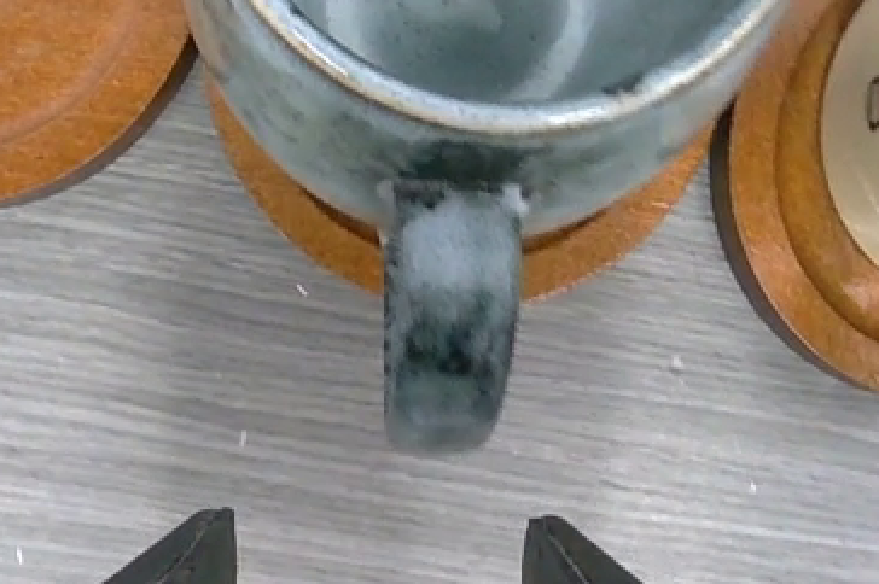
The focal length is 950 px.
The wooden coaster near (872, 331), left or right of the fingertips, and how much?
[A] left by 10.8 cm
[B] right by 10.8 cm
B
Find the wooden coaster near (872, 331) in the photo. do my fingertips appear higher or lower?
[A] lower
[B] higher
A
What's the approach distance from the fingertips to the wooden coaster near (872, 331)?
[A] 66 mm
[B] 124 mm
A
